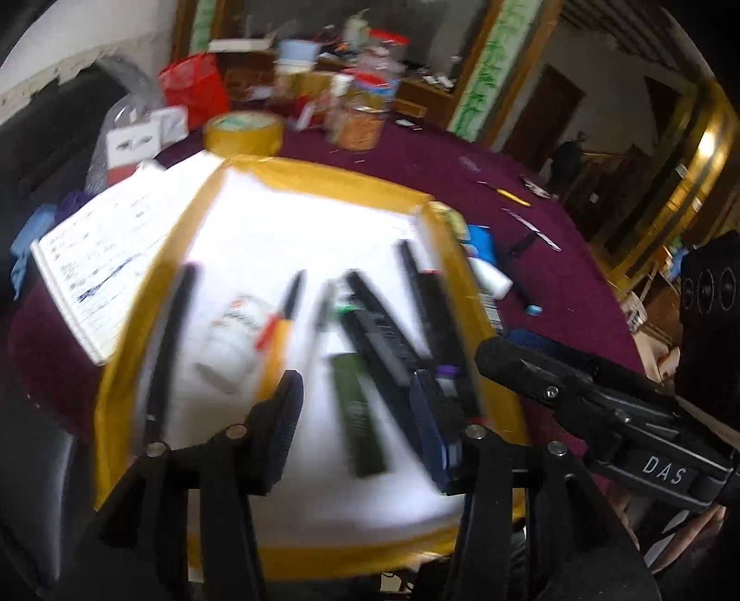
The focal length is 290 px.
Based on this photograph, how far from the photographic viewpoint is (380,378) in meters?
0.175

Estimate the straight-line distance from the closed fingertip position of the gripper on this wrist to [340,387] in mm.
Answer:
38

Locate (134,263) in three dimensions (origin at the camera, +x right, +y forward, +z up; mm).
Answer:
(-174, 174, 32)

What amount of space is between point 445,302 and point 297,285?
4.76 inches

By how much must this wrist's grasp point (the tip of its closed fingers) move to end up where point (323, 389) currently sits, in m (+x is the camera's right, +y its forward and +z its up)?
(-0.019, 0.037, -0.017)

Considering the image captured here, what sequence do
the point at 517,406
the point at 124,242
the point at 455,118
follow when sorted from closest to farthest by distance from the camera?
the point at 517,406, the point at 124,242, the point at 455,118

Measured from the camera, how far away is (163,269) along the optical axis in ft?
0.508

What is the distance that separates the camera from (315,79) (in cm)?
35.6

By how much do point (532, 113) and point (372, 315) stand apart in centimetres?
533.2

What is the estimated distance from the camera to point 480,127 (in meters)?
1.222

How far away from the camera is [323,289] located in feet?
0.712

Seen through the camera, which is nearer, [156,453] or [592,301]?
[156,453]

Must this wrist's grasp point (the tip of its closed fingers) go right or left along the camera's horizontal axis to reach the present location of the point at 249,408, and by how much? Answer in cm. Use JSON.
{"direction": "left", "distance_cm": 6.0}

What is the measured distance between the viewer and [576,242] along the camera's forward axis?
20.78 inches

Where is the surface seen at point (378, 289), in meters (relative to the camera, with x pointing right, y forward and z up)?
(0.018, 0.234, 0.012)

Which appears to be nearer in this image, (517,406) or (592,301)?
(517,406)

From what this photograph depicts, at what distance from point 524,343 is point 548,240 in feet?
1.431

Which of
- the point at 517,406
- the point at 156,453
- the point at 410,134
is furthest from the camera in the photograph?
the point at 410,134

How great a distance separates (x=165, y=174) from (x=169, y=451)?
1.024ft

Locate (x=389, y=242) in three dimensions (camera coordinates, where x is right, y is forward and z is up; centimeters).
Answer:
(3.3, 28.1, 6.2)

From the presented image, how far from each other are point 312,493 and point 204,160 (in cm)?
36.2

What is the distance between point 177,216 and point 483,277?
0.306 metres

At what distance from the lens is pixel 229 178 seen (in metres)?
0.253

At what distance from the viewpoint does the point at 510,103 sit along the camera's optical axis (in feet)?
3.222

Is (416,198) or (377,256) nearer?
(377,256)

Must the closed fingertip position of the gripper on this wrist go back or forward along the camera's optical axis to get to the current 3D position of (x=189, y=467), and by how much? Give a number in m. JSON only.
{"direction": "back", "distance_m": 0.068}

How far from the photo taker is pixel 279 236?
0.239 meters
